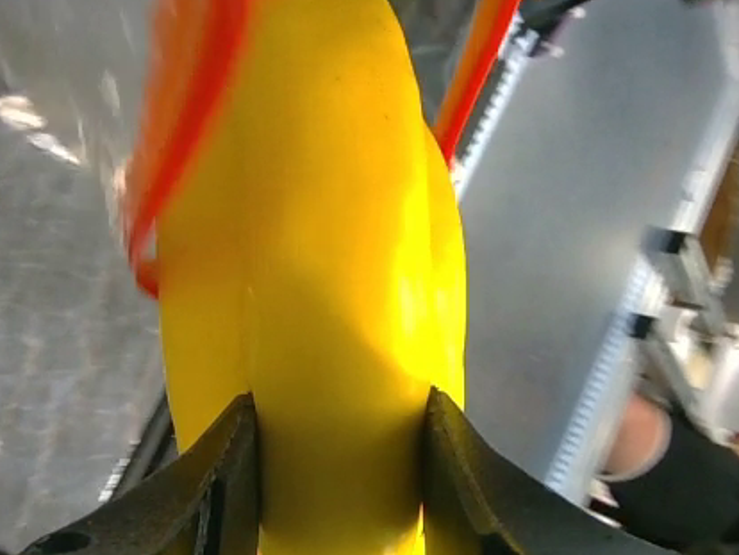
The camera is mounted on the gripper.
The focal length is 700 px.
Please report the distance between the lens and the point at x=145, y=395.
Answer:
The camera is 14.0 inches from the point at x=145, y=395.
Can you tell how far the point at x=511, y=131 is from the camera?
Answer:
Roughly 21.9 inches from the viewpoint.
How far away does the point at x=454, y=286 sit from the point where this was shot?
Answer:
Somewhere near 5.6 inches.
